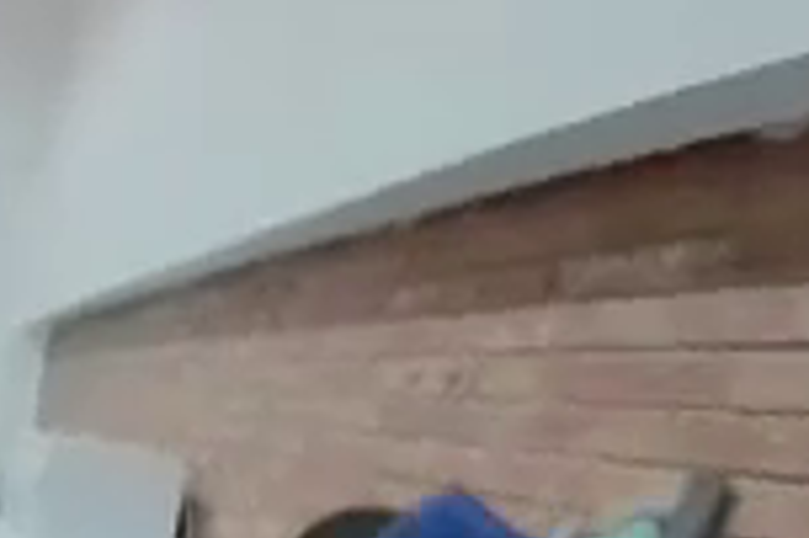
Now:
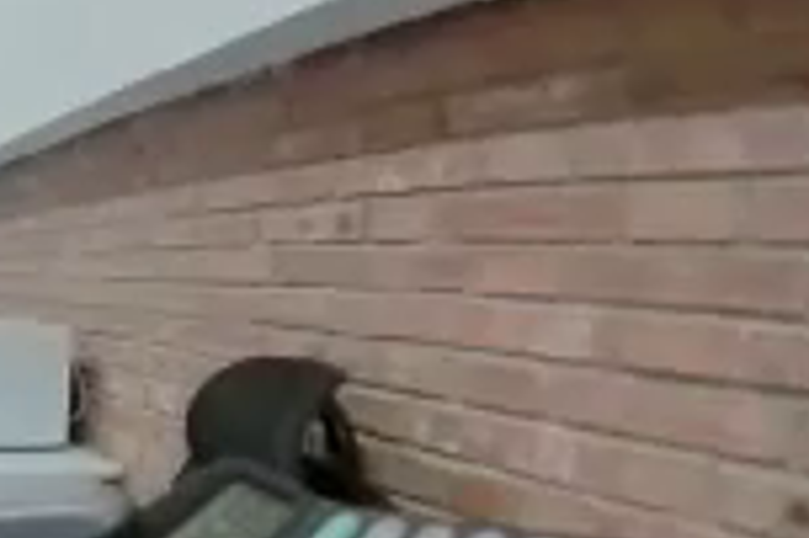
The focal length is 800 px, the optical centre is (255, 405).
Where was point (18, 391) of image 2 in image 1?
[129, 518]
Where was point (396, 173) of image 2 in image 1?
[508, 331]
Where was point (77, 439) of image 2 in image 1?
out of view
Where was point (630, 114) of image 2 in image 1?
[738, 283]
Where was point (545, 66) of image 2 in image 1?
[656, 234]
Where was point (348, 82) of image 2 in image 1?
[467, 242]
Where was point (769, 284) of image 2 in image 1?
out of view
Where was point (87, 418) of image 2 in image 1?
out of view
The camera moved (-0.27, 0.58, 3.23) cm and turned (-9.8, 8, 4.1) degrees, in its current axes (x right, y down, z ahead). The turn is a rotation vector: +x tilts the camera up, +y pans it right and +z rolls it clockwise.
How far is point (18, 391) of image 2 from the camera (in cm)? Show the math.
Same point in image 1: (129, 518)
Lens distortion: small
Without the rotation = (129, 518) rotated by (9.8, -8, -4.1) degrees = (17, 395)
Parallax in y = 395 - 391 = 4 px, too small to triangulate
Depth by eye ≈ 164.5 cm
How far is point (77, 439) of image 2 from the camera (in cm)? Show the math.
Same point in image 1: out of view, so can't triangulate
Depth by eye ≈ 178.4 cm
